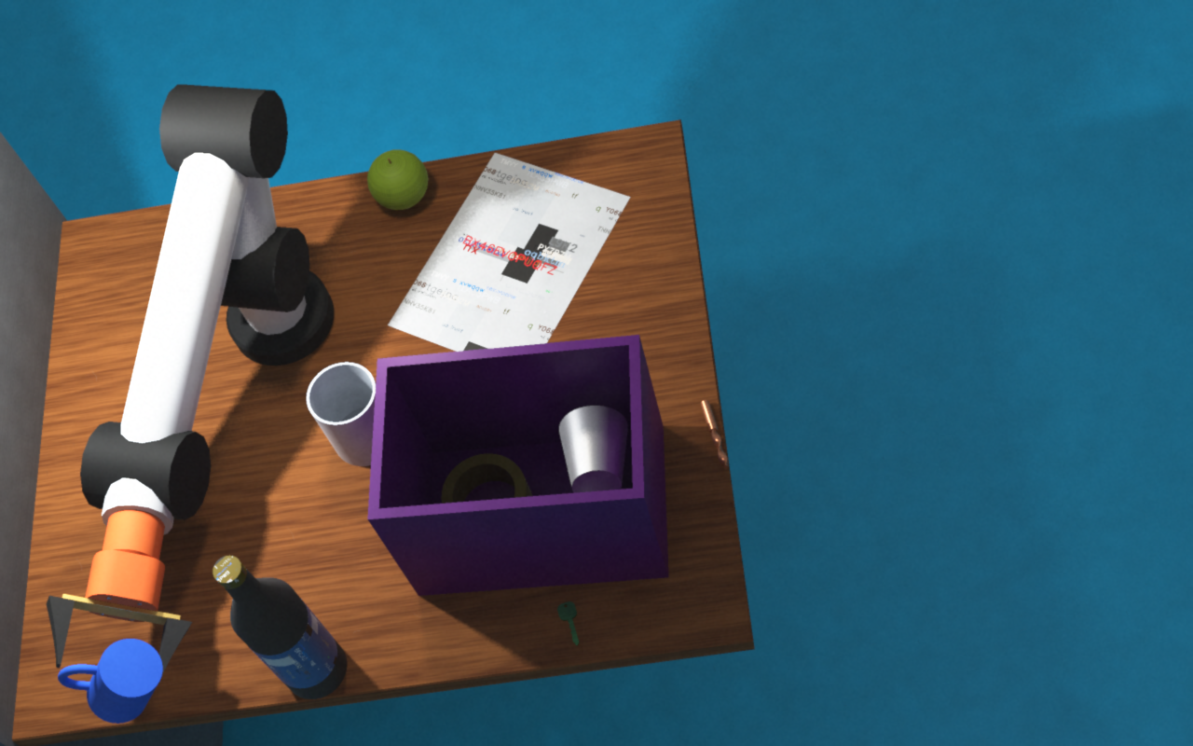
Determine whether the bottle near [281, 630] is positioned at a distance of less than 400 centimeters from the camera.
A) Yes
B) No
A

How far is the bottle near [281, 630] away from the key near [569, 615]?
A) 34 centimeters
B) 17 centimeters
A

What is the depth value of the spot at pixel [313, 406]?
A) 429 centimeters
B) 201 centimeters
C) 914 centimeters
D) 95 centimeters
B

I want to know how far the spot at pixel [667, 189] is from the camera.
A) 221 centimeters
B) 115 centimeters
C) 425 centimeters
D) 60 centimeters
A

Depth estimate for the spot at pixel [247, 177], please.
A) 412 centimeters
B) 198 centimeters
B

As seen in the photo, which lies farther from the camera: the spot at pixel [902, 549] or the cup near [594, 448]?
A) the cup near [594, 448]
B) the spot at pixel [902, 549]
B

closer to camera: the spot at pixel [778, 338] or the key near [569, 615]?
A) the spot at pixel [778, 338]
B) the key near [569, 615]
B

